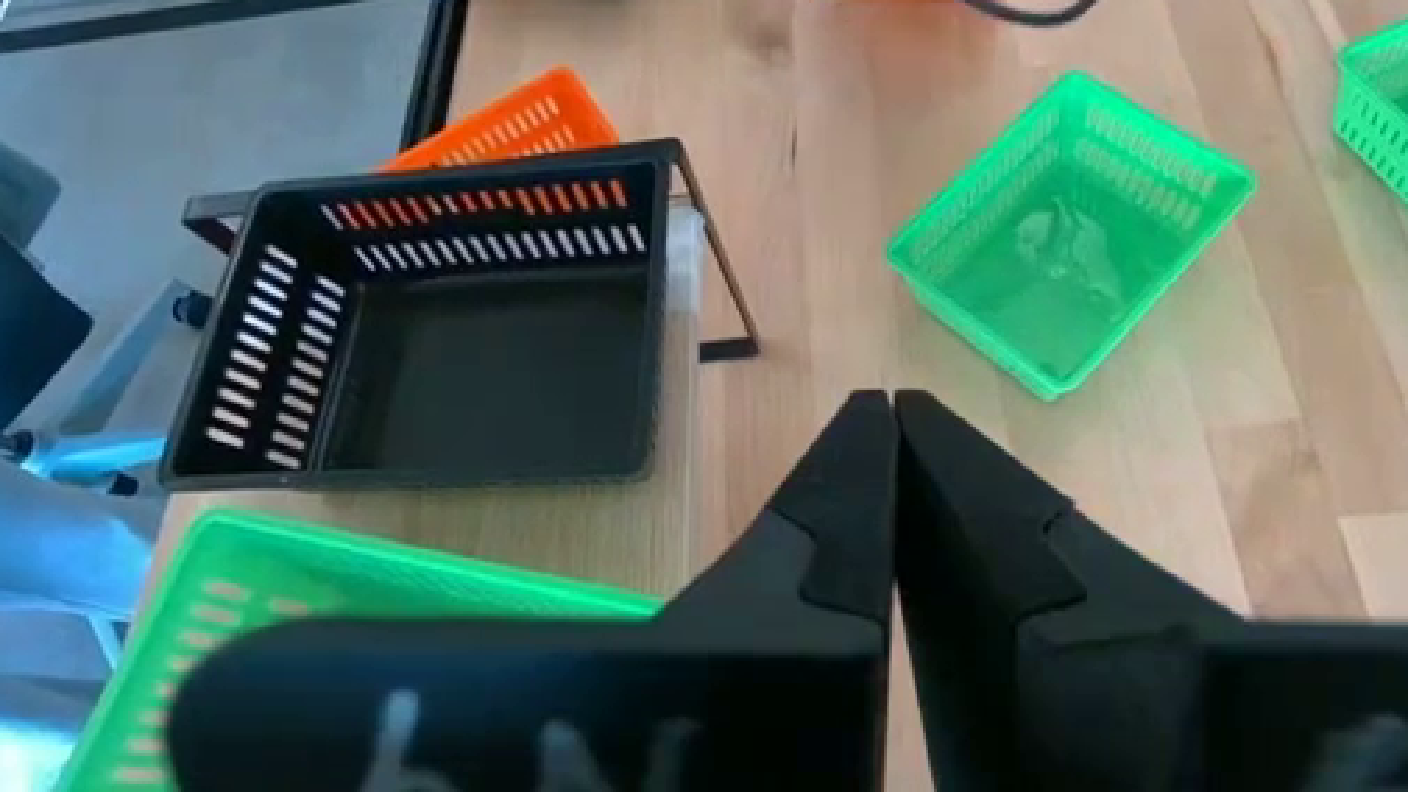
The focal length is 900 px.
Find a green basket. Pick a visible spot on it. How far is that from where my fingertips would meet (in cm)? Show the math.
Where the fingertips would meet: at (878, 441), depth ≈ 10.9 cm
Green basket: at (1041, 252), depth ≈ 49.3 cm
Ahead = object depth − fingertip depth = 49.3 − 10.9 = 38.4 cm
Right of the fingertips ≈ 12.7 cm
Down from the fingertips ≈ -3.8 cm
Distance = √(ahead² + right² + down²) = √(38.4² + 12.7² + (-3.8)²) = 40.6 cm
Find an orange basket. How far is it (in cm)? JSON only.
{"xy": [547, 121], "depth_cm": 54.3}
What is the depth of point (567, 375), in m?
0.335
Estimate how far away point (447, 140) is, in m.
0.516
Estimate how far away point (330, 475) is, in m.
0.285
